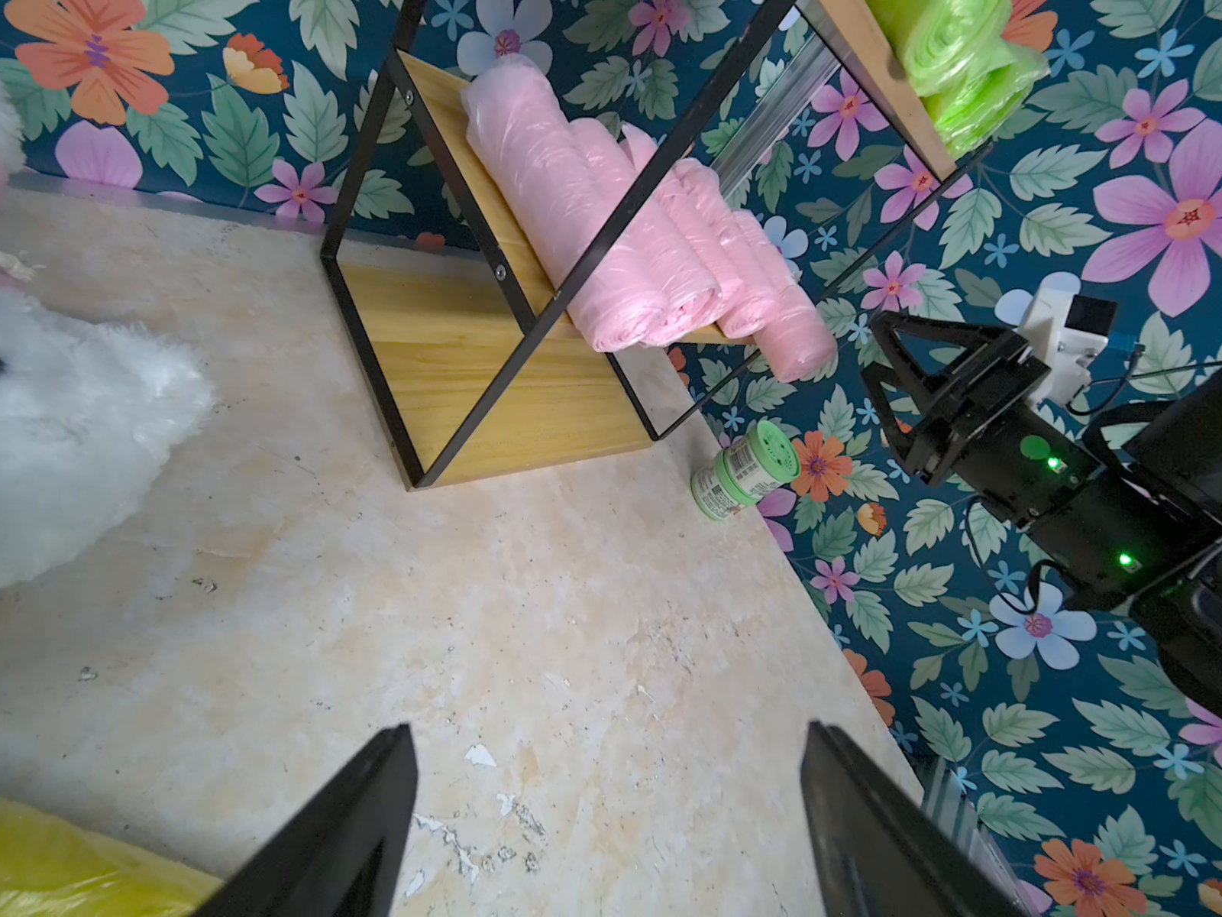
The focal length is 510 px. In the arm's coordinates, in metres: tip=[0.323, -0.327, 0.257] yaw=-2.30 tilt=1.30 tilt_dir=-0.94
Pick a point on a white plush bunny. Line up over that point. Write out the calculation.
White plush bunny: pixel (14, 429)
Where the gripper would land: (305, 893)
Error right in the image ≈ -0.162 m
Error up in the image ≈ 0.108 m
Image right, in the arm's axes = (cos(yaw), sin(yaw)) = (cos(-2.30), sin(-2.30)) = (-0.666, -0.746)
Image up, in the arm's axes = (-sin(yaw), cos(yaw)) = (0.746, -0.666)
Move = error right × image right + error up × image up = -0.162 × (-0.666, -0.746) + 0.108 × (0.746, -0.666) = (0.188, 0.049) m
New position = tip + move = (0.323, -0.327) + (0.188, 0.049) = (0.511, -0.278) m
Length of the move = √(0.188² + 0.049²) = 0.194 m
Already lined up (within 0.02 m)? 0.194 ≥ 0.02, so no
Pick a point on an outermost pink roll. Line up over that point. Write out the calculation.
Outermost pink roll: pixel (791, 341)
Where the gripper would land: (305, 893)
Error right in the image ≈ 0.194 m
Error up in the image ≈ 0.326 m
Image right, in the arm's axes = (cos(yaw), sin(yaw)) = (cos(-2.30), sin(-2.30)) = (-0.666, -0.746)
Image up, in the arm's axes = (-sin(yaw), cos(yaw)) = (0.746, -0.666)
Move = error right × image right + error up × image up = 0.194 × (-0.666, -0.746) + 0.326 × (0.746, -0.666) = (0.114, -0.362) m
New position = tip + move = (0.323, -0.327) + (0.114, -0.362) = (0.437, -0.689) m
Length of the move = √(0.114² + (-0.362)²) = 0.380 m
Already lined up (within 0.02 m)? 0.380 ≥ 0.02, so no
